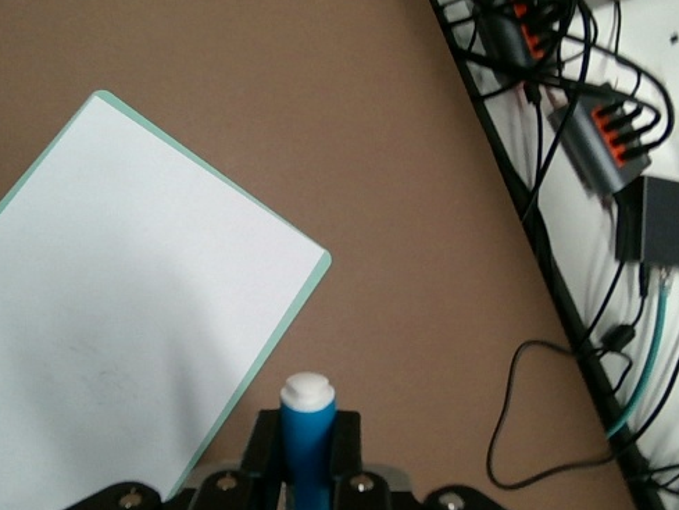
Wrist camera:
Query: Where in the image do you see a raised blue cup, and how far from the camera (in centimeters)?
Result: No raised blue cup in view, so I can't say.
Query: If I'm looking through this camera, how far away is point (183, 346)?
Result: approximately 40.6 cm
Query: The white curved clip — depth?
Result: There isn't a white curved clip in this view.
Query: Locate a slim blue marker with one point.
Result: (310, 450)
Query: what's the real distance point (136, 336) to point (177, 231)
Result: approximately 8.4 cm
